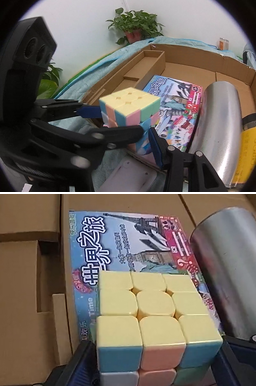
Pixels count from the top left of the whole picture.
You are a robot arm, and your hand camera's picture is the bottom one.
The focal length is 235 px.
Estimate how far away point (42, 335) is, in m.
0.153
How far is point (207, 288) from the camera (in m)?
0.226
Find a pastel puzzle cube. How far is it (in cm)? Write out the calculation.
Pixel: (154, 322)
Edge pixels: (162, 316), (163, 370)
Span in the image = sqrt((163 - 162)^2 + (370 - 316)^2) = 54 px
Real span ≈ 2.5 cm
Distance from the camera = focal length * real span / span in the image = 235 * 2.5 / 54 = 10.9 cm
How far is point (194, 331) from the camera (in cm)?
10.3
